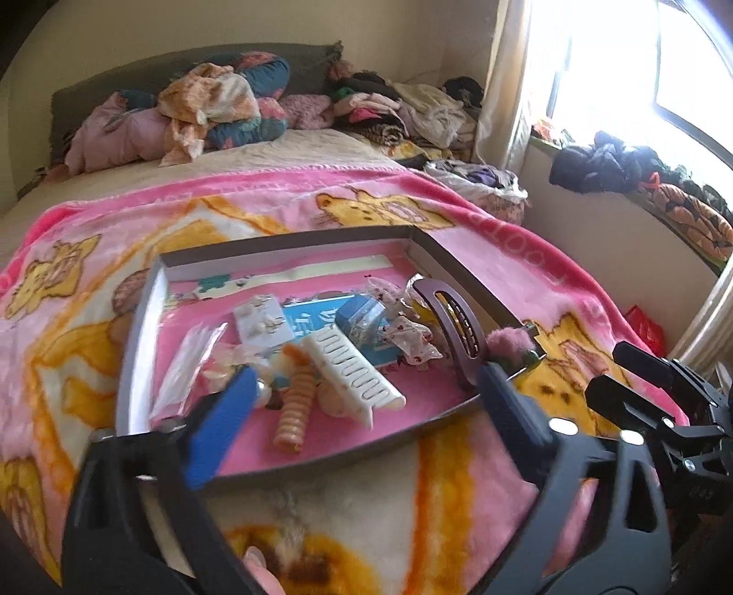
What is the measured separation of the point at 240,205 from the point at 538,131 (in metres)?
1.823

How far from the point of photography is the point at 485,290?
0.252 meters

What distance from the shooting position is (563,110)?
147.6 centimetres

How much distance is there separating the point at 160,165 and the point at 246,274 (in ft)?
2.592

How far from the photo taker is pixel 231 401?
0.087m

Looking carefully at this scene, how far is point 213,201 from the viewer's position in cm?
41.0

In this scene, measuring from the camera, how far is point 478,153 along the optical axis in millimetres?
1485

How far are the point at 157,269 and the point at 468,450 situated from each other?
313 millimetres

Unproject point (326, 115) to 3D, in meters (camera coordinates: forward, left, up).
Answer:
(1.396, 0.226, 1.017)

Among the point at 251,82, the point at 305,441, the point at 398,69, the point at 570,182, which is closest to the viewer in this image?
the point at 305,441

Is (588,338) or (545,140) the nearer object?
(588,338)

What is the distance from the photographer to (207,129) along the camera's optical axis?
2.590ft

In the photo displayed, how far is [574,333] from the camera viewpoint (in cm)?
28.2

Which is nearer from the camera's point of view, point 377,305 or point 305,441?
point 305,441

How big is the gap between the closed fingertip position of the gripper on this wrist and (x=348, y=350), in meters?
0.044

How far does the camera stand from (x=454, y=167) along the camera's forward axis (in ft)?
4.585

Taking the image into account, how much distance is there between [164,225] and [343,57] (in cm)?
203.4

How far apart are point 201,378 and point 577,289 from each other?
1.504 feet

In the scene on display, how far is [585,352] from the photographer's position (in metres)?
0.255

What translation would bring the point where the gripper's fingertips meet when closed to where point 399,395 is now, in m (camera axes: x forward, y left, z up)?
(0.022, -0.019, -0.025)

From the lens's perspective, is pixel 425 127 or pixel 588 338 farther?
pixel 425 127

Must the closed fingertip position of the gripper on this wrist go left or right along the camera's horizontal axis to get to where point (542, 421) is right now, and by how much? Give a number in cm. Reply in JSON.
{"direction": "right", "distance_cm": 5.5}

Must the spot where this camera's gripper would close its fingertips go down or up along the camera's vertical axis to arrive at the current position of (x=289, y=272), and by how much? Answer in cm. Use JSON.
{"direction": "up", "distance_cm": 5.5}

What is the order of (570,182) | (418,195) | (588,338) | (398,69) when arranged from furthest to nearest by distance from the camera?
(398,69) → (570,182) → (418,195) → (588,338)

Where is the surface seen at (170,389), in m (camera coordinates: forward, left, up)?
(0.148, 0.131, -0.066)

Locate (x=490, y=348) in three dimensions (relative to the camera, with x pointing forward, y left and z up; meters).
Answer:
(0.194, -0.093, -0.043)

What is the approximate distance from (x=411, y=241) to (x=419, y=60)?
2321 millimetres
